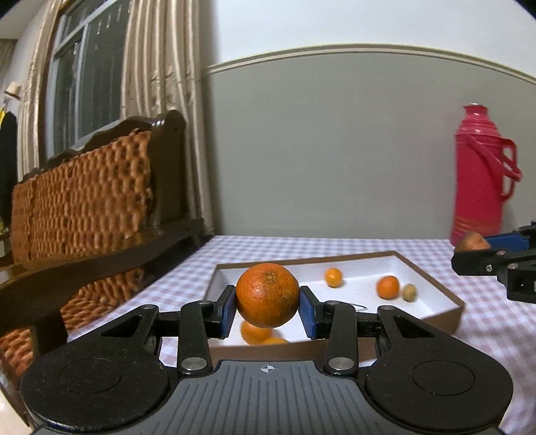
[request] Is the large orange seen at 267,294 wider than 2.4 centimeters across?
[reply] Yes.
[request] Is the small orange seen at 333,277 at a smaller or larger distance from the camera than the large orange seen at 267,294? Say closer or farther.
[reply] Farther.
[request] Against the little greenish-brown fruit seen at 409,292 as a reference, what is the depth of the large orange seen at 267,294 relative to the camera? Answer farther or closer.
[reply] Closer.
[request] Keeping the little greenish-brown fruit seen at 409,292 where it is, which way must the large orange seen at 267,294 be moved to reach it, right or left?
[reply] Right.
